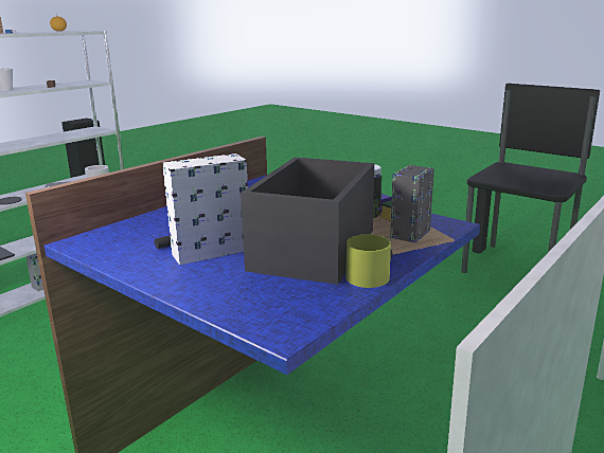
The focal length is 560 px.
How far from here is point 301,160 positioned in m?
1.346

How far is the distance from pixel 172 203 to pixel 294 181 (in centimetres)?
31.0

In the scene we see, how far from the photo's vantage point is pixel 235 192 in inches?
47.34

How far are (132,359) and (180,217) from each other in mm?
619

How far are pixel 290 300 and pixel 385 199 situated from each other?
532 mm

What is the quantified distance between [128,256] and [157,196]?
12.59 inches

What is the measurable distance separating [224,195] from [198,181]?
64 mm

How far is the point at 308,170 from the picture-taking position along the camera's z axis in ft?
4.426

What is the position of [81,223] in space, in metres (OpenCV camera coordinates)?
(-0.532, -0.007, 1.379)

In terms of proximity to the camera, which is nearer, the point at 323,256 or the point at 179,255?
the point at 323,256

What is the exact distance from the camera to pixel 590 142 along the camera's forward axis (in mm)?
2471

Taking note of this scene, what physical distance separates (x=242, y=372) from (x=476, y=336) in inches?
55.69

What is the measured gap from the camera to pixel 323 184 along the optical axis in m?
1.348

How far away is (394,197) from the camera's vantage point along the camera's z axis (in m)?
1.275

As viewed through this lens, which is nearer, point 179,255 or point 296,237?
point 296,237

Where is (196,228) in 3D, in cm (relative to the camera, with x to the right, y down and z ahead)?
(-22.1, 0.3, 118.9)

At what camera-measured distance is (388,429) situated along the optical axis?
1680mm

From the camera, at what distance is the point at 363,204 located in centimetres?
124.0

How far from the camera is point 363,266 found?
107.0cm

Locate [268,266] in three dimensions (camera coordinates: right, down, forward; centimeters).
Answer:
(-6.7, 8.0, 114.0)
